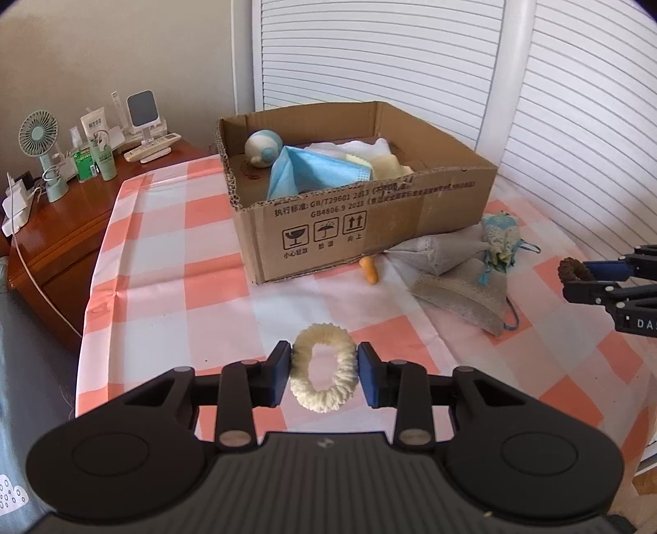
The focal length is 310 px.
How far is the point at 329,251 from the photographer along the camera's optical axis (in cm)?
24.4

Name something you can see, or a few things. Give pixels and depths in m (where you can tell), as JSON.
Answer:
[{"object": "cardboard box", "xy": [361, 222], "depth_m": 0.235}, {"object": "white shutters", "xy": [575, 136]}]

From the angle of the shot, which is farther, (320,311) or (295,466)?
(320,311)

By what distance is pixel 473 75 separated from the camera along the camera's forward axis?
40.7 cm

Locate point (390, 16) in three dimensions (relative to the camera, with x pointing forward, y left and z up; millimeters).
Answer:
(436, -128, 509)

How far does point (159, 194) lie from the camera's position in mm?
342

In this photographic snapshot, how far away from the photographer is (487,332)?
0.711ft

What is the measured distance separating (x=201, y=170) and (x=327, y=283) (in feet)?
0.870

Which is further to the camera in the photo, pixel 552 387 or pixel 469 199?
pixel 469 199

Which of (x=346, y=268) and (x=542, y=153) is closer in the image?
(x=346, y=268)

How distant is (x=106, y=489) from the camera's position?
34 millimetres

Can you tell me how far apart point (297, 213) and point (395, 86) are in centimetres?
50.4

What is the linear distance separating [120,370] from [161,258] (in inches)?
4.63

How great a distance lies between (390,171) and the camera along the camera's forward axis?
31.9 centimetres

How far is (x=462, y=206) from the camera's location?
271 mm

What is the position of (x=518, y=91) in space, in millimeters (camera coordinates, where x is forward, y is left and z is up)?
(339, -297, 281)

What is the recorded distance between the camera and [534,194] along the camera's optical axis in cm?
41.3

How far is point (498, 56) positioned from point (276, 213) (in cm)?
43.9
